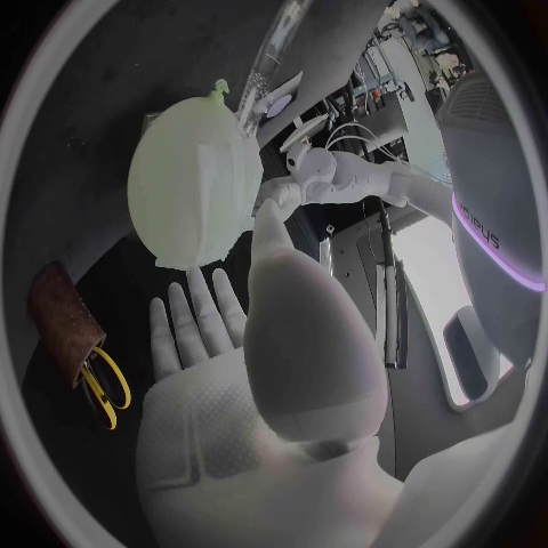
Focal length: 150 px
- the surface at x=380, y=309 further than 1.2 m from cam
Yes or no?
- no
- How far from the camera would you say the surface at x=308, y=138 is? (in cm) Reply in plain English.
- Seen from the camera, the surface at x=308, y=138 lies at a depth of 168.0 cm.
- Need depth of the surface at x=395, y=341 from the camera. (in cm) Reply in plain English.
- Along the camera's viewing axis, the surface at x=395, y=341 is 45.0 cm out.
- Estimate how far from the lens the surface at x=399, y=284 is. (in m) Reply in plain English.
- The camera is separated from the surface at x=399, y=284 by 0.508 m.
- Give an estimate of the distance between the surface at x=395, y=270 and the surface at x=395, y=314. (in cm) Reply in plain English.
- Taking depth into account, the surface at x=395, y=270 and the surface at x=395, y=314 are 16.0 cm apart.
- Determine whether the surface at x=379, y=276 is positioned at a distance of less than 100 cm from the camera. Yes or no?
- yes
